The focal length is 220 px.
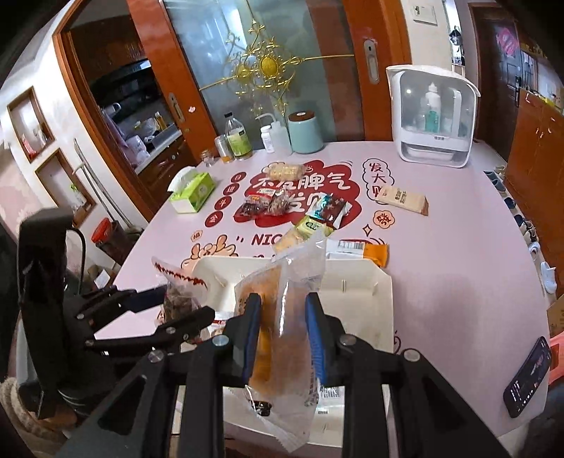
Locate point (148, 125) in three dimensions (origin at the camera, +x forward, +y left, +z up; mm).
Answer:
(1378, 1153, 1005)

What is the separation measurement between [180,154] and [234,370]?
1.994 metres

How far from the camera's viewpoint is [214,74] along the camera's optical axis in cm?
61.1

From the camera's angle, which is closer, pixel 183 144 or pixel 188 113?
pixel 188 113

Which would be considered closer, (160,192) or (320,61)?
(320,61)

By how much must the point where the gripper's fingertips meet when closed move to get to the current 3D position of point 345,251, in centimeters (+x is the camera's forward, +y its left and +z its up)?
(25.4, -11.5, 2.0)

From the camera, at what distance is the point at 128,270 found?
0.543 meters

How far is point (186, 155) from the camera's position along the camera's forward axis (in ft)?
5.632

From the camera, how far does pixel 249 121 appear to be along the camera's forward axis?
769 mm

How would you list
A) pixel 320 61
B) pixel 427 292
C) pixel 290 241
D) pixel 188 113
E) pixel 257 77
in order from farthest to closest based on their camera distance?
pixel 188 113 → pixel 257 77 → pixel 320 61 → pixel 290 241 → pixel 427 292

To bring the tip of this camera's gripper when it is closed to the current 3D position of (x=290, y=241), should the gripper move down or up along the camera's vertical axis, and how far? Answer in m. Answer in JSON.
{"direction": "up", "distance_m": 0.039}

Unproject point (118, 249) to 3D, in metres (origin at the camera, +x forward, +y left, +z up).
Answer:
(1.240, 1.200, -0.053)

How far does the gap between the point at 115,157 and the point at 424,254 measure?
5.195ft

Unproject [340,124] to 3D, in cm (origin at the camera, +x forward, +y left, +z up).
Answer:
(71.3, -22.1, 44.8)

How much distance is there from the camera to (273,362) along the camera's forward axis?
3.98 inches

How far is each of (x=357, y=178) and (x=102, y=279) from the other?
171.7cm

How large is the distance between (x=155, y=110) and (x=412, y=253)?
2.590 metres

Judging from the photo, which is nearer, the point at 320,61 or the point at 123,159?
the point at 320,61

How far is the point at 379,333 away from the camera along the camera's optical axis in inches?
10.45

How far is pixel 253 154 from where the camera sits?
0.801m

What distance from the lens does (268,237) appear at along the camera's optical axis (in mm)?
481

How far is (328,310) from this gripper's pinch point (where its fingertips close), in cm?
23.2

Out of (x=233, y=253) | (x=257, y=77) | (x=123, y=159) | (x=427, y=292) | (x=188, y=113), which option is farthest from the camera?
(x=123, y=159)

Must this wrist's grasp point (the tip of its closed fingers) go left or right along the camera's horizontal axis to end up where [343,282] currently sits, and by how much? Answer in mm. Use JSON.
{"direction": "right", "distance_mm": 95}

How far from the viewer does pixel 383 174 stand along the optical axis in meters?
0.533

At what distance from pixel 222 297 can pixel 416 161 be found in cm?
64.8

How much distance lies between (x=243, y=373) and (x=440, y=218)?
0.503 meters
